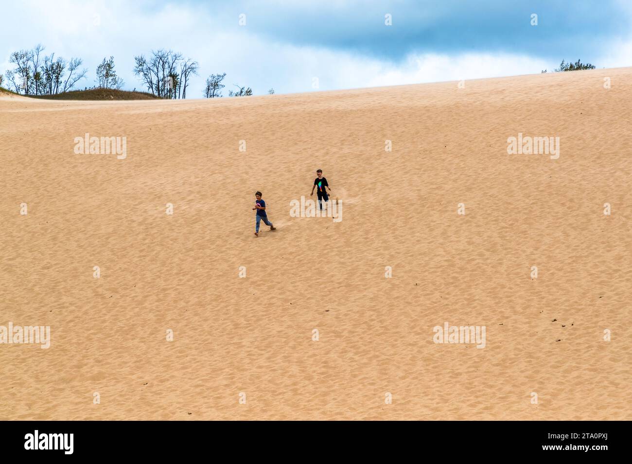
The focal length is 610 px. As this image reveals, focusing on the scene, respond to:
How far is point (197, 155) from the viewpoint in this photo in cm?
3347

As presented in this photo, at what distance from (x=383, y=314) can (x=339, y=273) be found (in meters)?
3.14

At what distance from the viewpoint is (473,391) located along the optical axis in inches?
551

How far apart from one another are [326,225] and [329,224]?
0.15 metres

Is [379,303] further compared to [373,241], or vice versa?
[373,241]

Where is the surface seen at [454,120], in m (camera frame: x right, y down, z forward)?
(7.80, -6.27, 34.09)

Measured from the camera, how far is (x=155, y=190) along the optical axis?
96.1 ft

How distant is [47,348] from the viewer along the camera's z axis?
17.5 metres

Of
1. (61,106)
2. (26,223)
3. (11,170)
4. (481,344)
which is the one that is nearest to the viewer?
(481,344)

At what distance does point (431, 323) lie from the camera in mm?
17281

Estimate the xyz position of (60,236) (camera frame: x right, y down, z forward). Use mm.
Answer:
(-10632, 192, 25203)

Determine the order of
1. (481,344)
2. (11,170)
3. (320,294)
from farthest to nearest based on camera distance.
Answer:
1. (11,170)
2. (320,294)
3. (481,344)

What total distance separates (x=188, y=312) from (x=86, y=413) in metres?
5.68

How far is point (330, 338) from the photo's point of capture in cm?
1712

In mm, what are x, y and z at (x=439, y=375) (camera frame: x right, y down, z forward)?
(3032, 3532, 14867)

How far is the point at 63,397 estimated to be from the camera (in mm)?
14805

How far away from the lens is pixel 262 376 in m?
15.3

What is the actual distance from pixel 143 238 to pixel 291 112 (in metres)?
18.8

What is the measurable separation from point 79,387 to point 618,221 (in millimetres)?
18579

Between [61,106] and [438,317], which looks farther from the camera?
[61,106]

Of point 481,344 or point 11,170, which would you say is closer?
point 481,344

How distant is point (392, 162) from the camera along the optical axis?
29.8m
